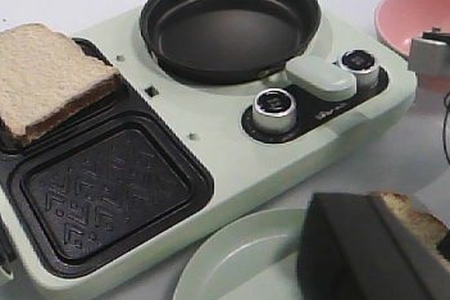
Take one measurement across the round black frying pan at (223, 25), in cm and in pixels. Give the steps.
True size ≈ 16.4 cm
Edge pixels: (140, 25), (318, 25)
Apparent size = 318 − 140 = 178 px
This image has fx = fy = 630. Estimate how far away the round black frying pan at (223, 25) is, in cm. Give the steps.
Distance from the camera = focal length × true size / apparent size = 630 × 16.4 / 178 = 58.0 cm
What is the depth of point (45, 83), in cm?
54.9
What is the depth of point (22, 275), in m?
0.50
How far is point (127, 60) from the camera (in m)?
0.58
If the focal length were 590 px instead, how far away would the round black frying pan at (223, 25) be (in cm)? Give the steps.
Distance from the camera = focal length × true size / apparent size = 590 × 16.4 / 178 = 54.4 cm
